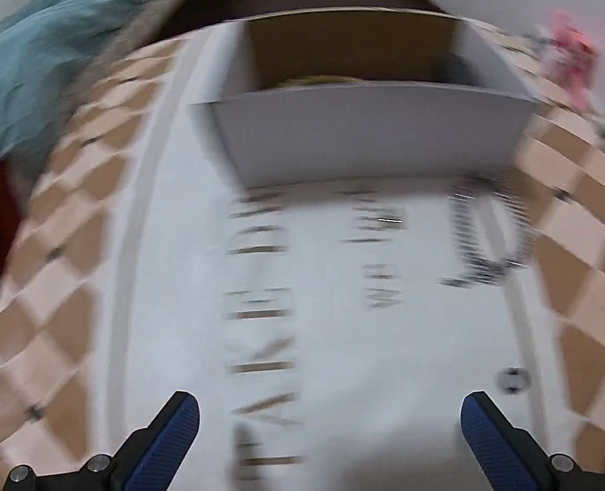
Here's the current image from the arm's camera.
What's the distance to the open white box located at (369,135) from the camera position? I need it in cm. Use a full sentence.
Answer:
In this image, the depth of the open white box located at (369,135) is roughly 16.6 cm.
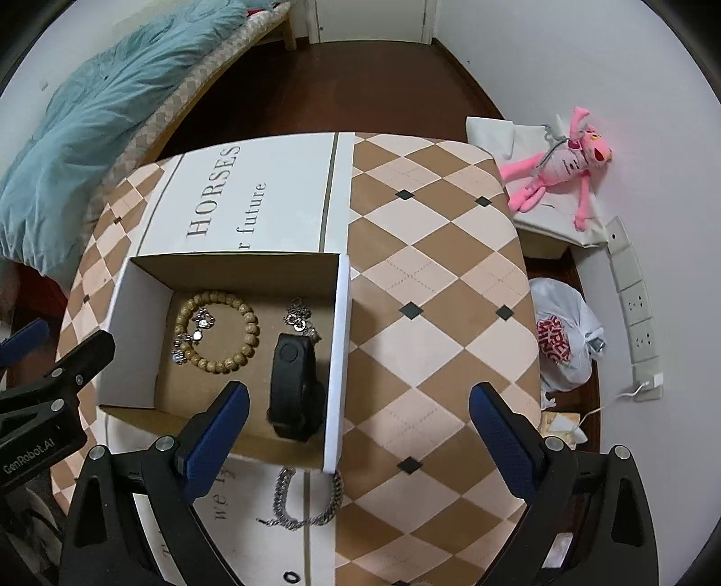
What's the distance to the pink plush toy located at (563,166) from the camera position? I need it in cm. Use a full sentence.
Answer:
In this image, the depth of the pink plush toy located at (563,166) is roughly 49.3 cm.
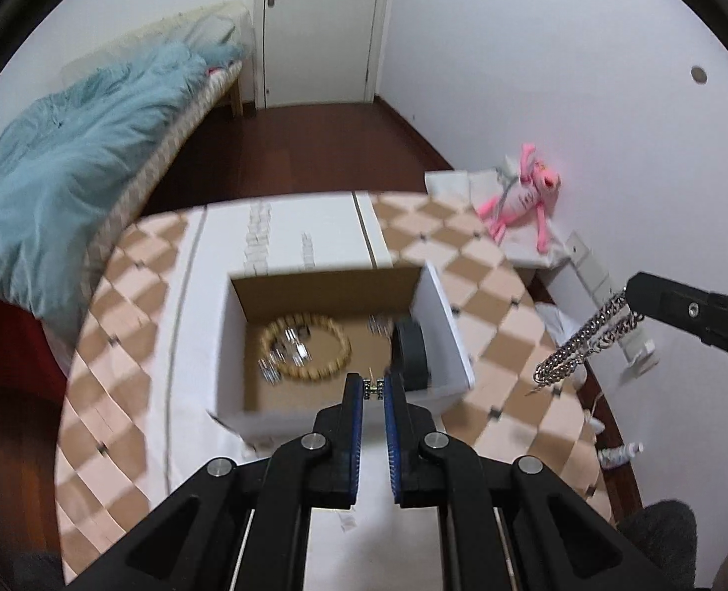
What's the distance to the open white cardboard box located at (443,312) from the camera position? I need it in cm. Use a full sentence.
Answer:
In this image, the depth of the open white cardboard box located at (443,312) is roughly 23.5 cm.
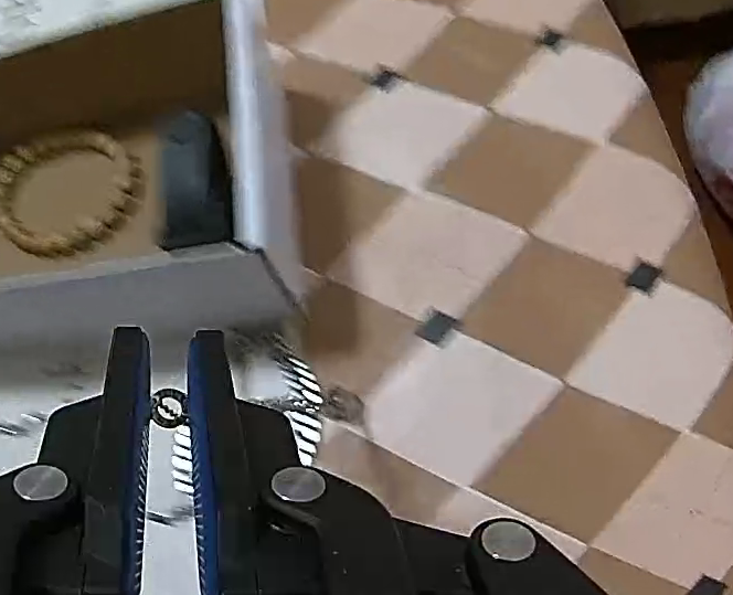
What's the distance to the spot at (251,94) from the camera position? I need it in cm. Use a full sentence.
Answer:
In this image, the depth of the spot at (251,94) is roughly 22.3 cm.
